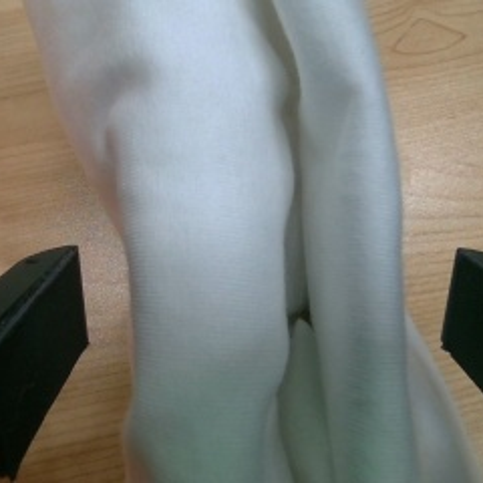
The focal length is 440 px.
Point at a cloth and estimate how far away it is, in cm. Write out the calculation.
Location: (224, 202)
Endpoints: (129, 267), (401, 209)
Size in the image = √((401 − 129)² + (267 − 209)²) = 278 px
True size ≈ 4.2 cm
Distance = focal length × true size / size in the image = 440 × 4.2 / 278 = 6.6 cm
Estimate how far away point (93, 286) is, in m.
0.14
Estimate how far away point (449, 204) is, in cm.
15.8
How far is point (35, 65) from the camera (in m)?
0.16
